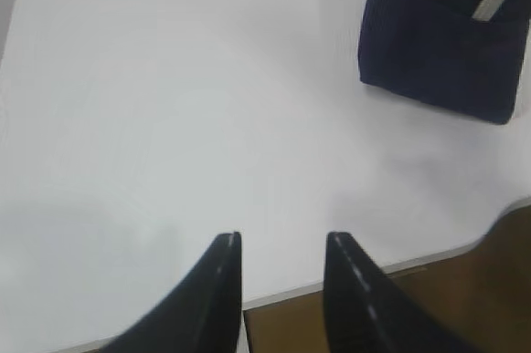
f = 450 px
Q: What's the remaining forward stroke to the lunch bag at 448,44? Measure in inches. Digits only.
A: 11.5
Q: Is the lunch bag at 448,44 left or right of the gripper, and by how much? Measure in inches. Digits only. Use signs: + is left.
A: -5.7
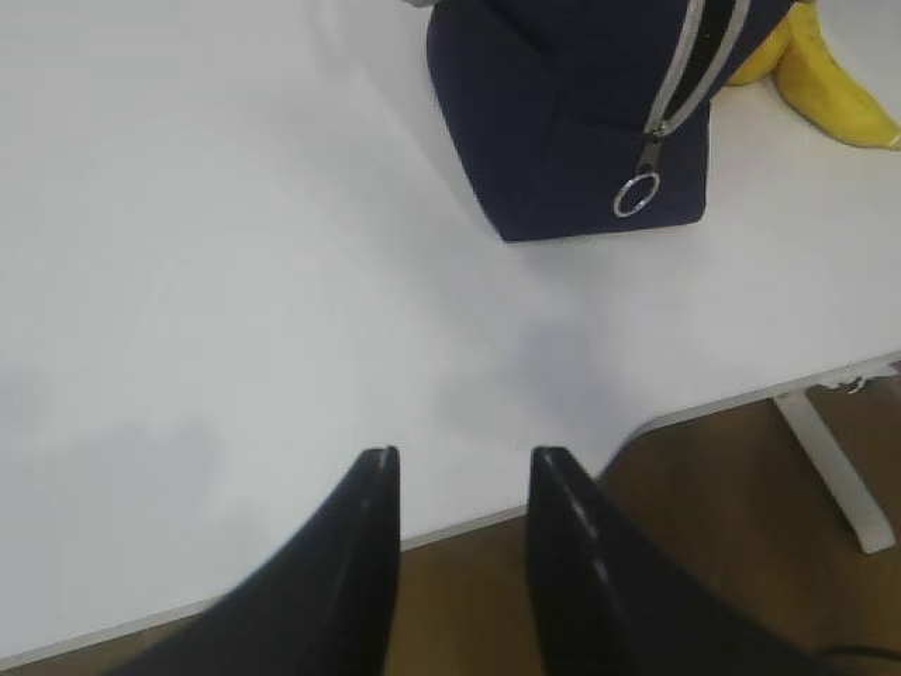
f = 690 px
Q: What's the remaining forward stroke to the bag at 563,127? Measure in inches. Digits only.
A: 11.3
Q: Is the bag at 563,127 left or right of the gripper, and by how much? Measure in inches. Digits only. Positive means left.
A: -2.3
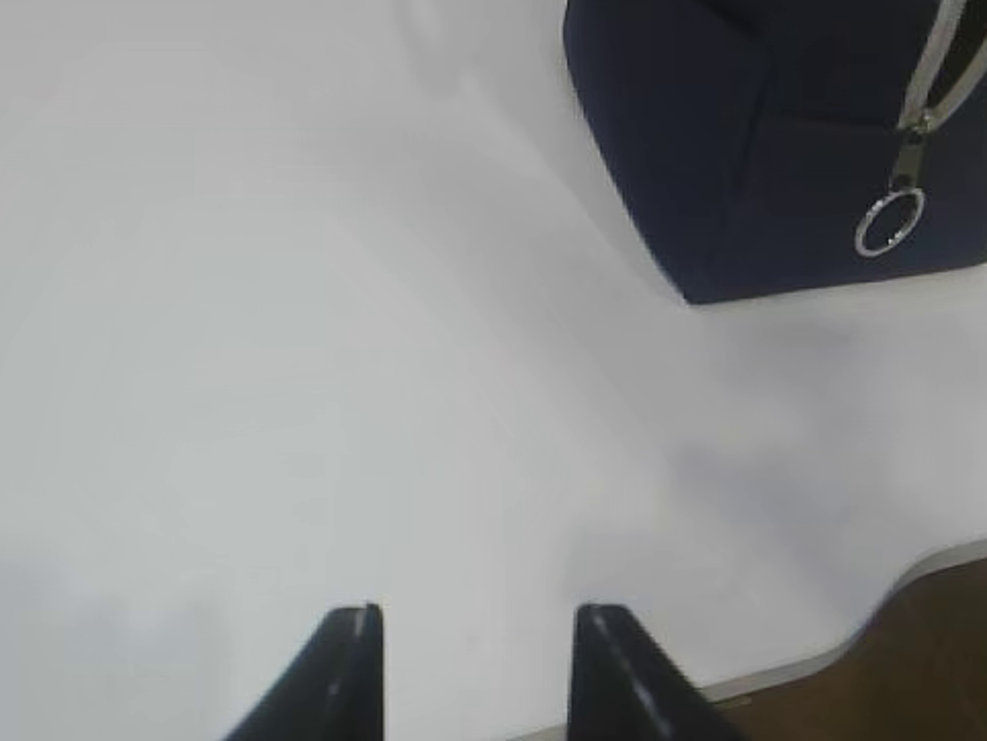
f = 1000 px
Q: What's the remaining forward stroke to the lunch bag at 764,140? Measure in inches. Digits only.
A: 11.5
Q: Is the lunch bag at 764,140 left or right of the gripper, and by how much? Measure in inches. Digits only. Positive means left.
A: -4.4
